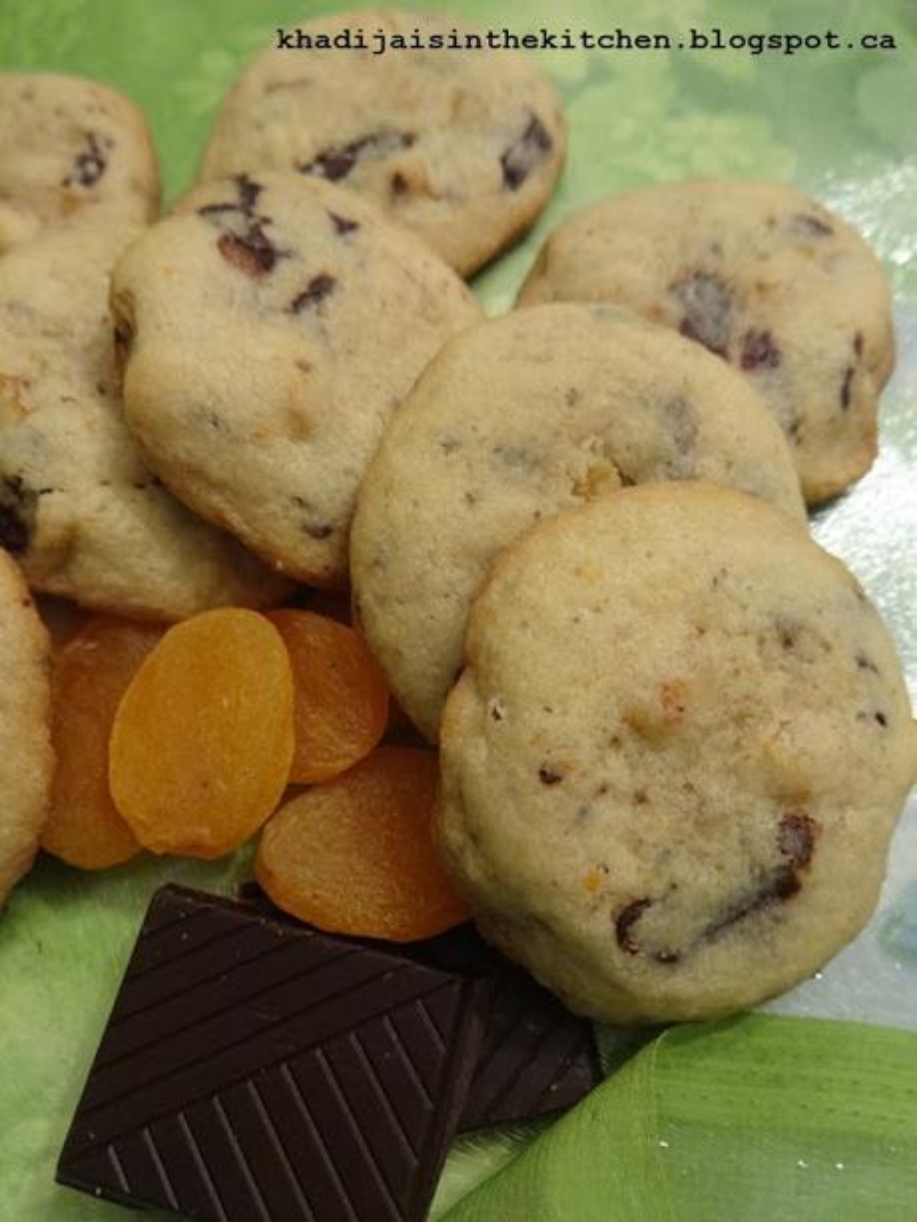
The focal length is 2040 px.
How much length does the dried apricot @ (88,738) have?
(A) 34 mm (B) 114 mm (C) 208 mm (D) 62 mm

(A)

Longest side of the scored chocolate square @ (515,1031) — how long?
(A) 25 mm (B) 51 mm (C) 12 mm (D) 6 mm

(B)

